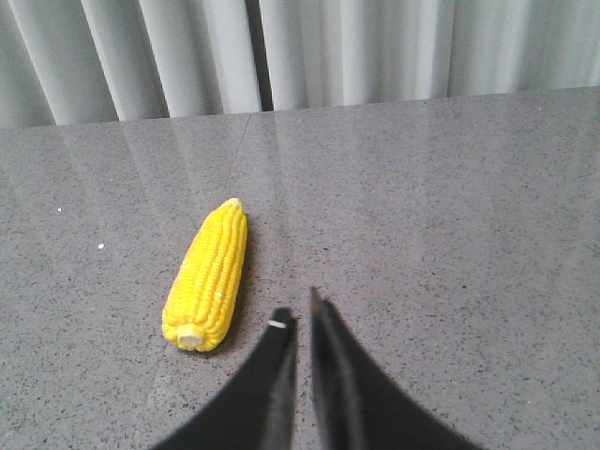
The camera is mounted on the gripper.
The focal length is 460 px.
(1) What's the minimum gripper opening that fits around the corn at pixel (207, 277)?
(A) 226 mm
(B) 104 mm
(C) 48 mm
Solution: C
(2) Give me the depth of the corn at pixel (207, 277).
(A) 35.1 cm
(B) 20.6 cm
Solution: A
